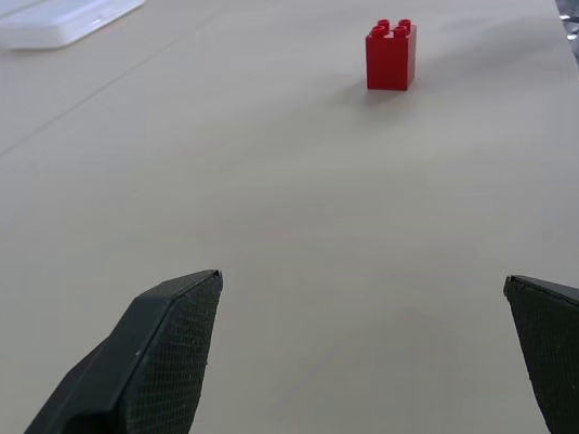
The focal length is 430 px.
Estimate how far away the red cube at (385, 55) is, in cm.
31.6
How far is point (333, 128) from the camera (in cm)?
29.2
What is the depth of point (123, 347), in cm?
6.4
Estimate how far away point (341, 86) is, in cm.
34.3
